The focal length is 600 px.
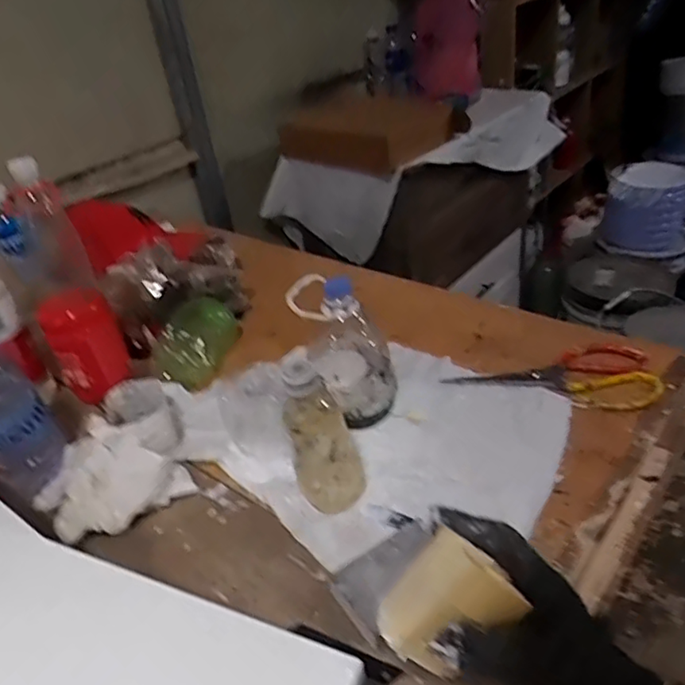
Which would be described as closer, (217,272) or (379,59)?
(217,272)

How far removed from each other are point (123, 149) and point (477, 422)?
113.2 cm

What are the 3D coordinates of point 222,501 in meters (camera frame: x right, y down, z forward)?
(-0.124, 0.165, 0.618)

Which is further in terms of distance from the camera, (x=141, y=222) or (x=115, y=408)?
(x=141, y=222)

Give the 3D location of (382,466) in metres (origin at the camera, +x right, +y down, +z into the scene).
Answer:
(0.042, 0.129, 0.621)

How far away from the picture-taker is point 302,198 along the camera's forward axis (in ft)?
5.154

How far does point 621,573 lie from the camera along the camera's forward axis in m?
0.507

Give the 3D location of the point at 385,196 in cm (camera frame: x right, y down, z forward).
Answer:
(10.6, -35.8, 146.1)

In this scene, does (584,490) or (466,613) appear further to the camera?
(584,490)

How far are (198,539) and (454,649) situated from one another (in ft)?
1.065

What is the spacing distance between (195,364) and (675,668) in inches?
48.87

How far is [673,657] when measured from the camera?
4.185 ft

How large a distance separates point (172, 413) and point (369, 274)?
15.30 inches

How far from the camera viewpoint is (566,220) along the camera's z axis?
2340 mm

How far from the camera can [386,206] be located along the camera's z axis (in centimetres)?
147.8

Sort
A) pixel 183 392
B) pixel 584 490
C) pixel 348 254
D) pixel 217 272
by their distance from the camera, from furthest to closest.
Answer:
1. pixel 348 254
2. pixel 217 272
3. pixel 183 392
4. pixel 584 490

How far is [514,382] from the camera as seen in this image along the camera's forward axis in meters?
0.706

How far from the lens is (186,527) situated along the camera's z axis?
0.597 m

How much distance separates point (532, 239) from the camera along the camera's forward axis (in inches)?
92.93

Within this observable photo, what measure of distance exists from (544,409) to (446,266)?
0.991 metres

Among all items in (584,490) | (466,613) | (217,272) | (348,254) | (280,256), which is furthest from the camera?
(348,254)

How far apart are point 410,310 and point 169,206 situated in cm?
81.7

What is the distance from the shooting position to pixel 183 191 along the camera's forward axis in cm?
142.7
